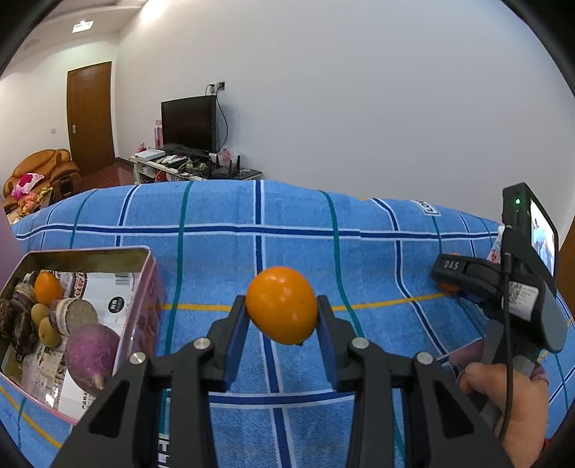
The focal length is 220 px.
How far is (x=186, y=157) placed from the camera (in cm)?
158.5

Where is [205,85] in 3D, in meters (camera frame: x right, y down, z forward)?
(-0.615, -1.303, 1.359)

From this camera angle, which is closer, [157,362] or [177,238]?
[157,362]

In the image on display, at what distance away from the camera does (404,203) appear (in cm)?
25.6

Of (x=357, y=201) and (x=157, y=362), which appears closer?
(x=157, y=362)

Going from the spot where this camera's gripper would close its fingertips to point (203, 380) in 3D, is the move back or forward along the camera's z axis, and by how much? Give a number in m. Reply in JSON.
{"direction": "back", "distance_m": 0.067}

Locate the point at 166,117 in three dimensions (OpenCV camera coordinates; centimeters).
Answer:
(-106.3, -118.8, 157.8)

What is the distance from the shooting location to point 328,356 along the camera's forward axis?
0.082 m

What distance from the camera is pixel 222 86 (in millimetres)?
1289

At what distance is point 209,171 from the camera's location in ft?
4.325

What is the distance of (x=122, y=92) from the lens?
2121 mm

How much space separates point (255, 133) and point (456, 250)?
1415 millimetres

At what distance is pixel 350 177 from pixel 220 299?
3.748ft

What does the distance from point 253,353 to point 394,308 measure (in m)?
0.141

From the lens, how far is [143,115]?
2.022 metres

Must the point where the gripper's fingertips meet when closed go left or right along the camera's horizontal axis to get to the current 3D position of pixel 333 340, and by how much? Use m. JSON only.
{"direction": "right", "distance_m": 0.021}

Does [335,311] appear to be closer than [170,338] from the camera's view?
No

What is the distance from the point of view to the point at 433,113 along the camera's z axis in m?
0.717

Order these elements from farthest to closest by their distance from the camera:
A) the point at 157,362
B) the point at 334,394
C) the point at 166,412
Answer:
1. the point at 334,394
2. the point at 166,412
3. the point at 157,362

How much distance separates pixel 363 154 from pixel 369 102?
29.4 centimetres

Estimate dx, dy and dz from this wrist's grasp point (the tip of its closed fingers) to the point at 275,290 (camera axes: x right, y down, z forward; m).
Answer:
(-0.003, -0.014, -0.029)

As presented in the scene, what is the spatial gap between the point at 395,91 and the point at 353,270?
107.9cm

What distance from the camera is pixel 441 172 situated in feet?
2.728

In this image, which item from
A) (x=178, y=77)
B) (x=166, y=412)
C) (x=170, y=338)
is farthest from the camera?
(x=178, y=77)

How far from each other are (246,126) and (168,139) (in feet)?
3.017

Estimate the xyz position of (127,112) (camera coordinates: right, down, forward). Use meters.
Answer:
(-2.302, -2.009, 2.223)

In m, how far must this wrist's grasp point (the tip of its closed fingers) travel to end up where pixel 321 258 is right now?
0.095
